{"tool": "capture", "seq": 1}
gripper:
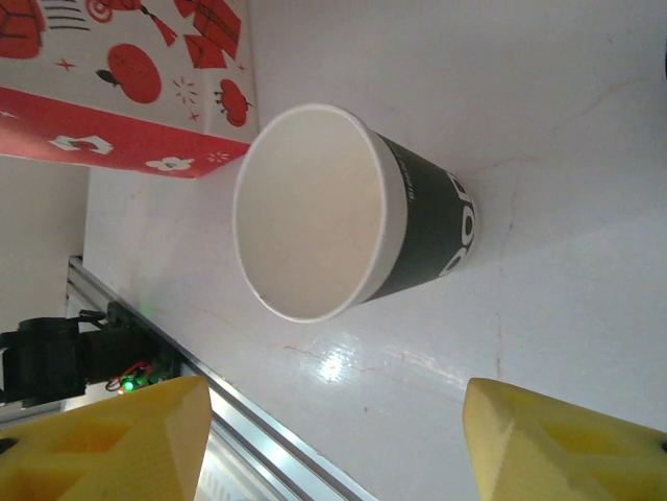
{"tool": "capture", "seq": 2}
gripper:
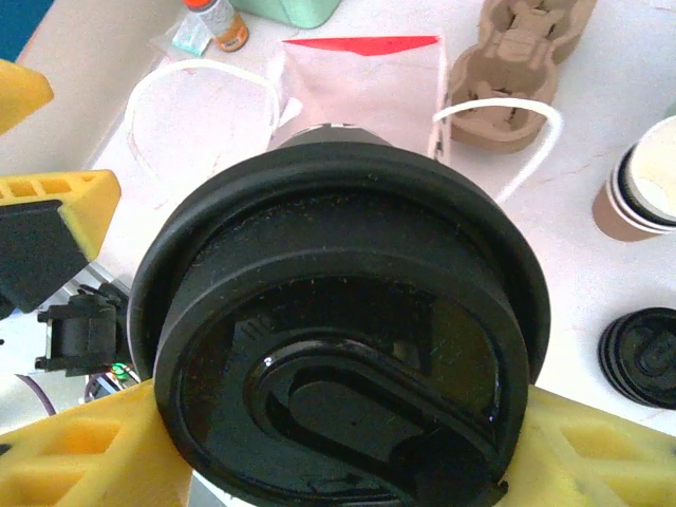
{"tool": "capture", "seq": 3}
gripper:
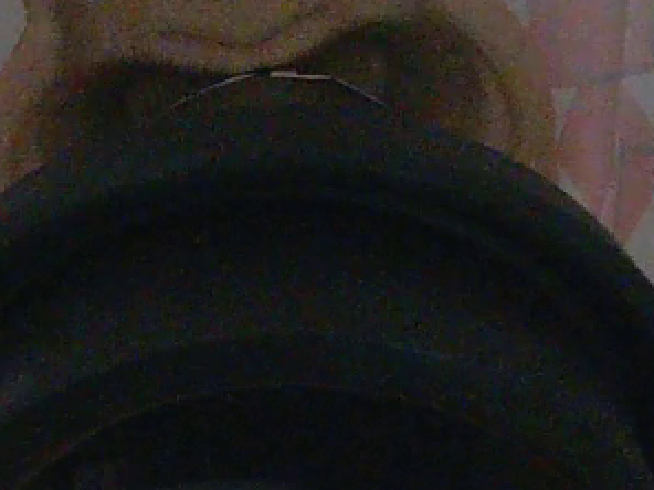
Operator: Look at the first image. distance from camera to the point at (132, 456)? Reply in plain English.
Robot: Estimated at 61 millimeters.
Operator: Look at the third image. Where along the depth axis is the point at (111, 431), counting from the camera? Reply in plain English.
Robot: Looks like 65 millimeters.
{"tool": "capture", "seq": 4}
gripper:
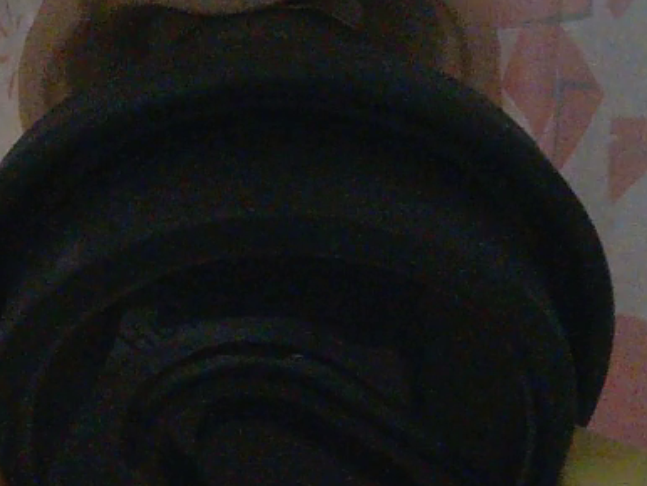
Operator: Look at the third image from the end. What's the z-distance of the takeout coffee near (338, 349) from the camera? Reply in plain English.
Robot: It's about 69 millimeters away.
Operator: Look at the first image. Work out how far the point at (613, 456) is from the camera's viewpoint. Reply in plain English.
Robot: Around 62 millimeters.
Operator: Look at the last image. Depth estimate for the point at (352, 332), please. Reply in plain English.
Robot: Maybe 69 millimeters.
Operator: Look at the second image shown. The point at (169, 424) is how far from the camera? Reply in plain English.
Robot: Somewhere near 80 millimeters.
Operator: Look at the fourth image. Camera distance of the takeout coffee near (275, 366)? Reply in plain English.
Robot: I'd say 67 millimeters.
